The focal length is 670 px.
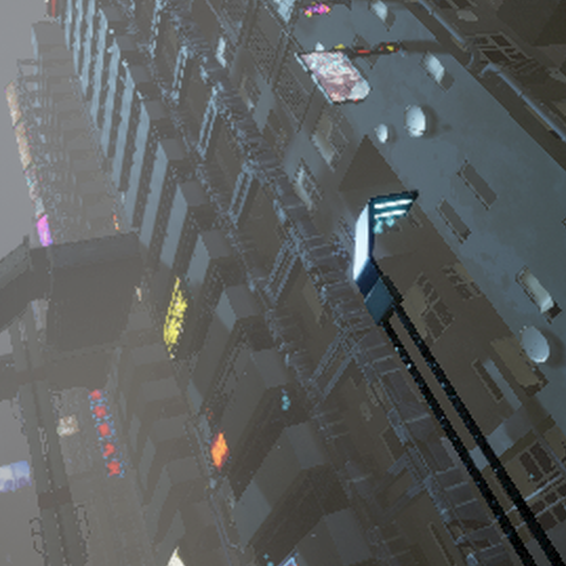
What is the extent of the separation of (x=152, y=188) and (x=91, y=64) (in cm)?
1412

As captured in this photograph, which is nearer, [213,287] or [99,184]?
[213,287]

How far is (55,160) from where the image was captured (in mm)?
72771

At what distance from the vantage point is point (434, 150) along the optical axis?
2042 centimetres

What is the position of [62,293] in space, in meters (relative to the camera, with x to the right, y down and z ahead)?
(-13.93, 0.66, 41.56)

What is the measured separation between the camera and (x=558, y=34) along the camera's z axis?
18.5 metres

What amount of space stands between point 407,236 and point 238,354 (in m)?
9.11

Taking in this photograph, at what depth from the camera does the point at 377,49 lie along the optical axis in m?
20.2

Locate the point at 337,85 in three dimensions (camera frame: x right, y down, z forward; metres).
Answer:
(1.89, -7.04, 23.73)

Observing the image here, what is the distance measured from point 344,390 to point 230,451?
267 inches

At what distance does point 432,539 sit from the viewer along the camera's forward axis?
2534cm

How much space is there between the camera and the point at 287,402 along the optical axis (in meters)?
27.5

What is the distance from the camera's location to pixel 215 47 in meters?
31.9

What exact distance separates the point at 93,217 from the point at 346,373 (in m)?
42.2

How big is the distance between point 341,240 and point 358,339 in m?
4.78

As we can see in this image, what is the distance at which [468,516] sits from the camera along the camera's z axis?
2028cm

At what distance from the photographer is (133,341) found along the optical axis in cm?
5714

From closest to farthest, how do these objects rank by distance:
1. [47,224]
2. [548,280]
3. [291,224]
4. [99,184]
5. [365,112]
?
[548,280]
[365,112]
[291,224]
[99,184]
[47,224]

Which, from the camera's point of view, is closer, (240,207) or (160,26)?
(240,207)

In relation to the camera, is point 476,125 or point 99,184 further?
point 99,184

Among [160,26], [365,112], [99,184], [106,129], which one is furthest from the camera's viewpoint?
[99,184]

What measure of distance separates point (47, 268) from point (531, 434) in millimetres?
28767

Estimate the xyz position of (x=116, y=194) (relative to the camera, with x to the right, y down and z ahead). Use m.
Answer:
(-12.30, -6.48, 48.26)
